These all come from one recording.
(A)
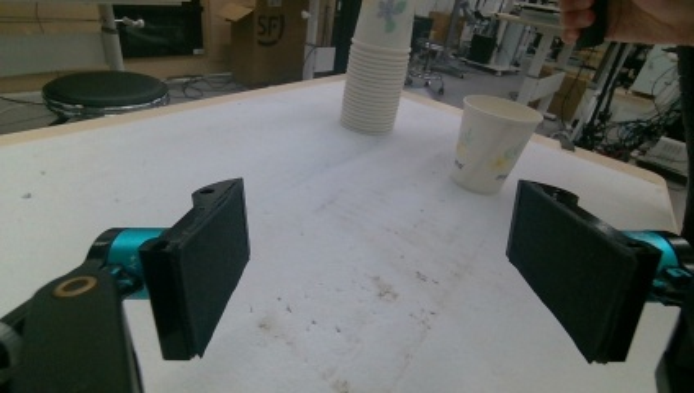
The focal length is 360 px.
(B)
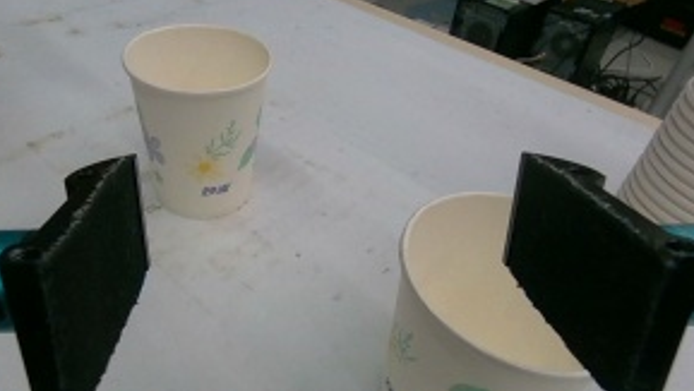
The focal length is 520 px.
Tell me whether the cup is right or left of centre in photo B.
Left

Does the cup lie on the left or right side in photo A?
Right

